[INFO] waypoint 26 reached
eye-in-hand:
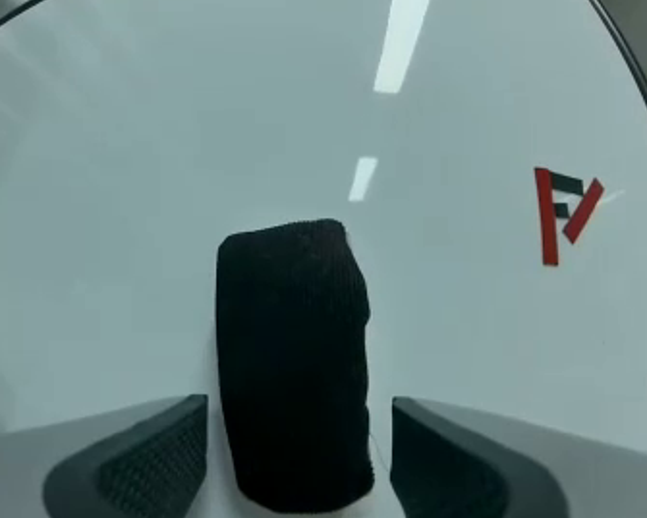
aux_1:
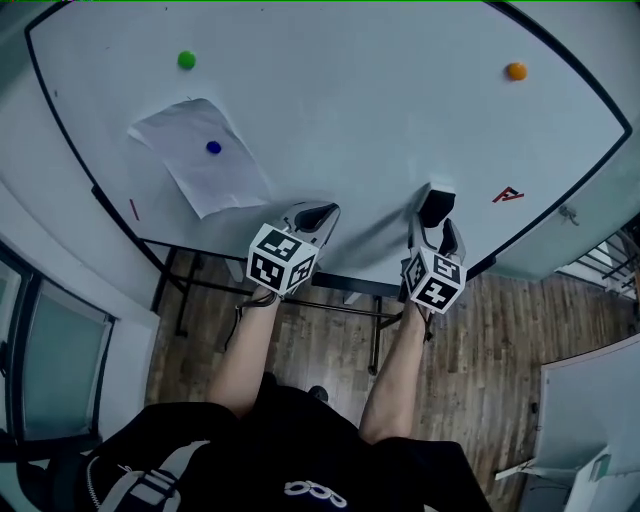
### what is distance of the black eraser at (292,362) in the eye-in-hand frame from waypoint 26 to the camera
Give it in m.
0.090 m.

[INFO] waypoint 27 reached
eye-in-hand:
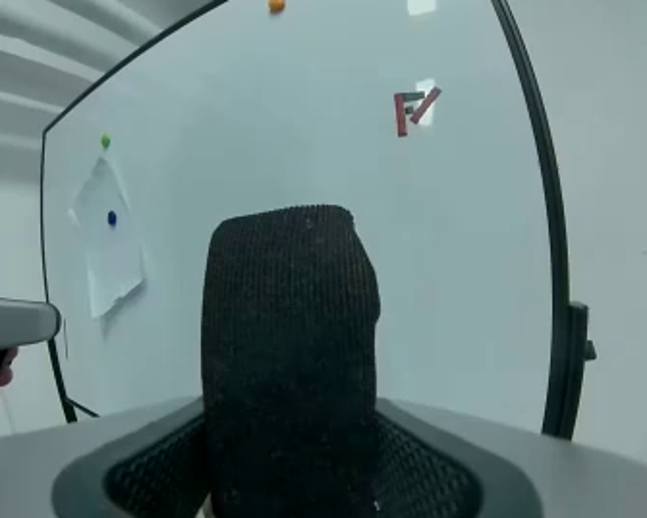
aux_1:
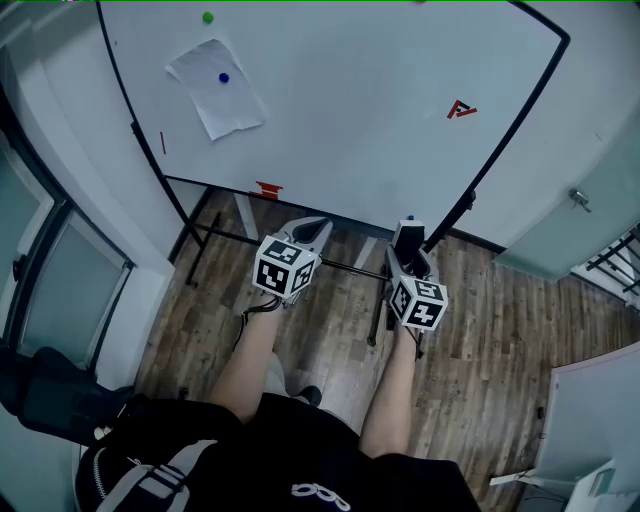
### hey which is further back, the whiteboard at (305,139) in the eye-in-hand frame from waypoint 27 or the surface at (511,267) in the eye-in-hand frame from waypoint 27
The whiteboard at (305,139) in the eye-in-hand frame from waypoint 27.

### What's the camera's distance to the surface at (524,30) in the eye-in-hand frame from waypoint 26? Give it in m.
0.172 m.

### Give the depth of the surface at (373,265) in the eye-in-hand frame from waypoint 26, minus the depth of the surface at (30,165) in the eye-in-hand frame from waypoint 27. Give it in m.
-0.637 m.

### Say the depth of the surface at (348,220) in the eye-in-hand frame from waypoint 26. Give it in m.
0.144 m.

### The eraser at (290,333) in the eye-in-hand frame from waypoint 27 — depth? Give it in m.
0.092 m.

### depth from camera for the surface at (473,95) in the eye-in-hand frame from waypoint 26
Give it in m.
0.158 m.

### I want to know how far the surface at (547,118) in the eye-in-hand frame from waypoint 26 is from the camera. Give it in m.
0.156 m.

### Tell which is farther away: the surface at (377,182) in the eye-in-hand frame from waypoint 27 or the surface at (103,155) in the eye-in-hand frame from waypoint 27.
The surface at (103,155) in the eye-in-hand frame from waypoint 27.

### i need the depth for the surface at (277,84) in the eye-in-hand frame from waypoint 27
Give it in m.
0.388 m.

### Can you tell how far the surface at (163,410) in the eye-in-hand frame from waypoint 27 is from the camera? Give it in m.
0.090 m.

